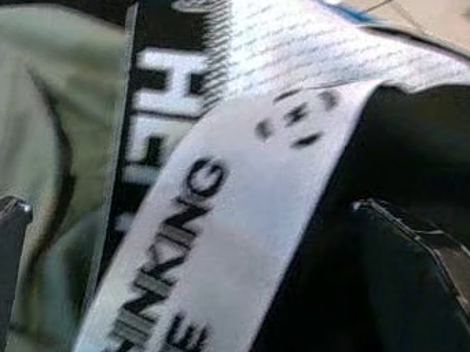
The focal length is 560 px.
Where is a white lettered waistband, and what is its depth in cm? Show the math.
Pixel: (237, 206)
Opposite edges: (151, 189), (292, 258)
Size in the image = sqrt((292 - 151)^2 + (258 - 189)^2) = 157 px
Actual size ≈ 3.4 cm
Distance from the camera = focal length * actual size / size in the image = 560 * 3.4 / 157 = 12.1 cm
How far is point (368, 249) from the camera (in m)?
0.10
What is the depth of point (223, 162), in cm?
12.4
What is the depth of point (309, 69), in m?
0.16
